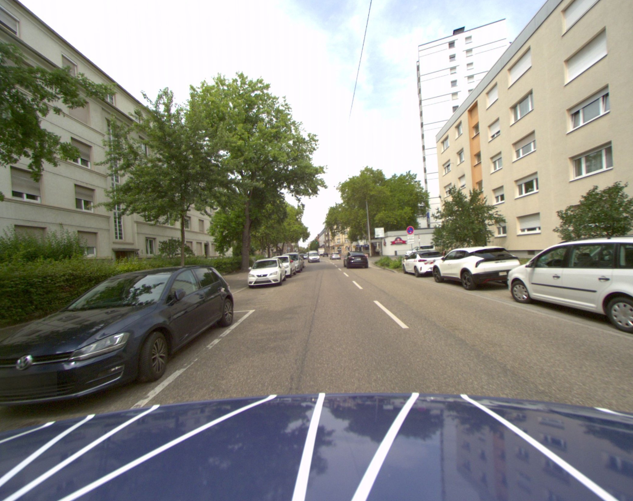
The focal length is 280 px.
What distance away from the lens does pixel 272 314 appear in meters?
7.74

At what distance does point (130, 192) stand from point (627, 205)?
2133 centimetres

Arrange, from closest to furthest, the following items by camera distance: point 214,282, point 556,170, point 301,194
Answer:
1. point 214,282
2. point 556,170
3. point 301,194

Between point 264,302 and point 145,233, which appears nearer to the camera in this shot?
point 264,302

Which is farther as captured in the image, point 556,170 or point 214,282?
point 556,170

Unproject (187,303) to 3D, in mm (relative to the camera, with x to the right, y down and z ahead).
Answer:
(-2174, 890, 4696)

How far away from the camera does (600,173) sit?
1377 cm

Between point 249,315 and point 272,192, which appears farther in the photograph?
point 272,192

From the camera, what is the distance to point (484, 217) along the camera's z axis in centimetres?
2125

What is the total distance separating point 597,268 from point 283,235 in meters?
70.1

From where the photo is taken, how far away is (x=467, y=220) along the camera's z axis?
19.7 m

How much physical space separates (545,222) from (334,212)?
46.8 m

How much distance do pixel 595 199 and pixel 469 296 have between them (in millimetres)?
9046

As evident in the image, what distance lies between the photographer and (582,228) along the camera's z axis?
39.8 ft

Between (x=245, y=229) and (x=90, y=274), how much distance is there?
648 inches

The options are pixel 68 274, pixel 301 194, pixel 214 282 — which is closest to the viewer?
pixel 214 282

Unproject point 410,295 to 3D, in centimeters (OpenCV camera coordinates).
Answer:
(314, 150, 906)

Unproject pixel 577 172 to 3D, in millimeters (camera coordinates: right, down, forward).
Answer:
(14855, -4407, 15443)

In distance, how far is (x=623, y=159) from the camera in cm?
1265

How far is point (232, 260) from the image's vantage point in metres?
24.5

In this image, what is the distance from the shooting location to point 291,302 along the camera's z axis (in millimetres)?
9453

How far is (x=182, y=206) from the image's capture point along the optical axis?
1302 centimetres

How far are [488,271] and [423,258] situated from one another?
5542 millimetres
